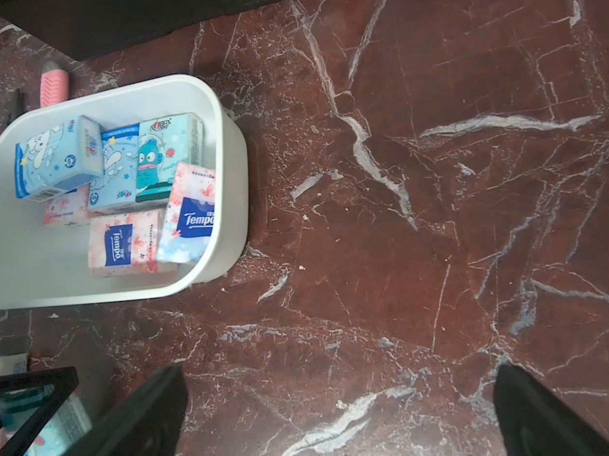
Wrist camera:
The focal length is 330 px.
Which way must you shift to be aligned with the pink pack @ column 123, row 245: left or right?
It's left for the pink pack @ column 123, row 245.
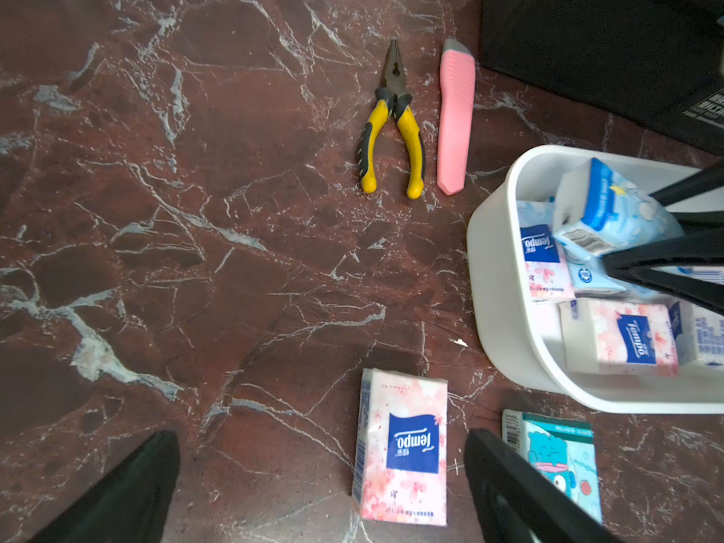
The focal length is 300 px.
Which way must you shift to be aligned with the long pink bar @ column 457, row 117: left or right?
It's right for the long pink bar @ column 457, row 117.
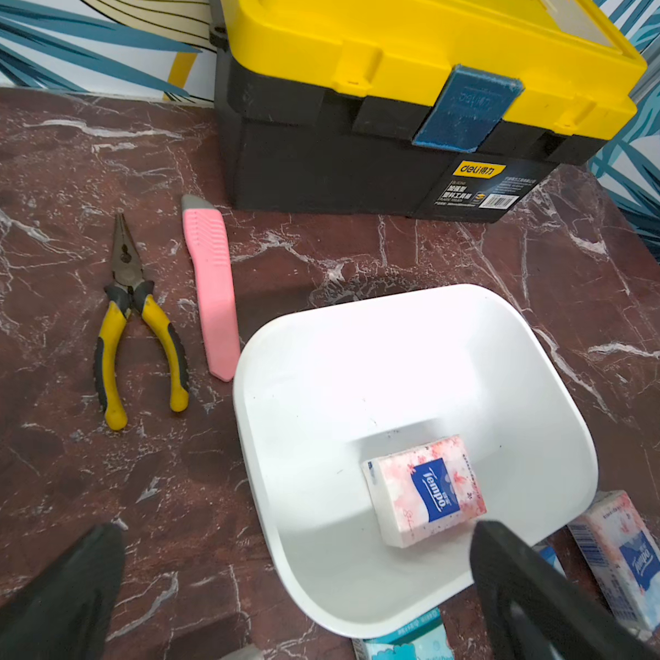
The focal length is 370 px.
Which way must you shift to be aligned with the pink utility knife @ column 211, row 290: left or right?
It's left for the pink utility knife @ column 211, row 290.
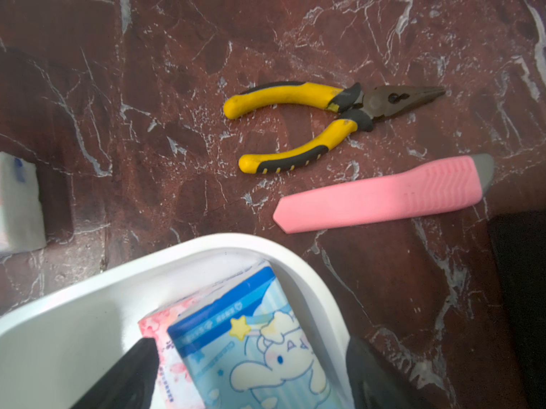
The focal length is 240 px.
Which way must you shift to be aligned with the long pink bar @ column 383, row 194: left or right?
It's right for the long pink bar @ column 383, row 194.
